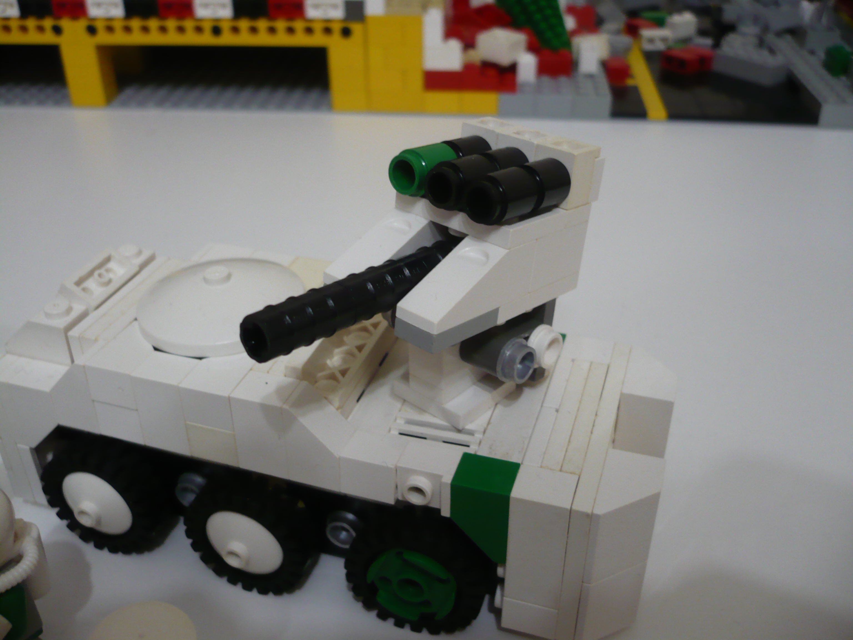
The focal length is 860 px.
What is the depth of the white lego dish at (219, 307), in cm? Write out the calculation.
Endpoints: (137, 309), (304, 291)
Actual span ≈ 3.2 cm
Apparent span = sqrt((304 - 137)^2 + (309 - 291)^2) = 168 px
Distance from the camera = focal length * actual span / apparent span = 860 * 3.2 / 168 = 16.4 cm
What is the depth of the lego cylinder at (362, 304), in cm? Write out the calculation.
Endpoints: (239, 328), (459, 241)
Actual span ≈ 3.6 cm
Apparent span = sqrt((459 - 239)^2 + (328 - 241)^2) = 237 px
Distance from the camera = focal length * actual span / apparent span = 860 * 3.6 / 237 = 13.1 cm
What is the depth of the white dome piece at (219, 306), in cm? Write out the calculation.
Endpoints: (137, 305), (304, 291)
Actual span ≈ 3.2 cm
Apparent span = sqrt((304 - 137)^2 + (305 - 291)^2) = 168 px
Distance from the camera = focal length * actual span / apparent span = 860 * 3.2 / 168 = 16.4 cm
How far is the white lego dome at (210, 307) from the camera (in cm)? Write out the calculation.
Endpoints: (137, 307), (304, 291)
Actual span ≈ 3.2 cm
Apparent span = sqrt((304 - 137)^2 + (307 - 291)^2) = 168 px
Distance from the camera = focal length * actual span / apparent span = 860 * 3.2 / 168 = 16.4 cm
